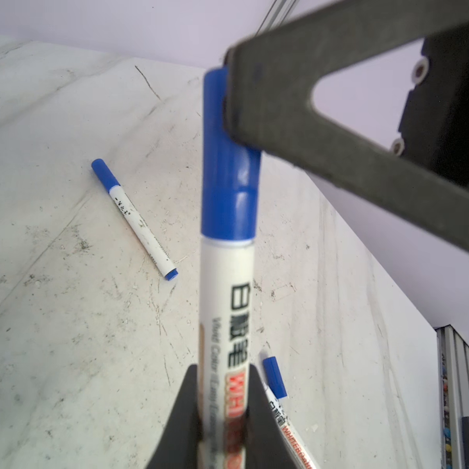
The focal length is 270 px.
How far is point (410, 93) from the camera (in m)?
0.083
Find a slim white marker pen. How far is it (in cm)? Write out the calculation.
Location: (166, 267)
Edge pixels: (95, 159), (173, 278)
Size in the image = √((173 − 95)² + (278 − 159)²) = 142 px
Real size ≈ 13.8 cm
Distance from the camera = focal length × real size / size in the image = 270 × 13.8 / 142 = 26.2 cm
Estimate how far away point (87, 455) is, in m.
0.165
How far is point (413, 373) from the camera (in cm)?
41.1
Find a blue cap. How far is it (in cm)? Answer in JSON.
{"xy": [275, 383], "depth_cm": 25.5}
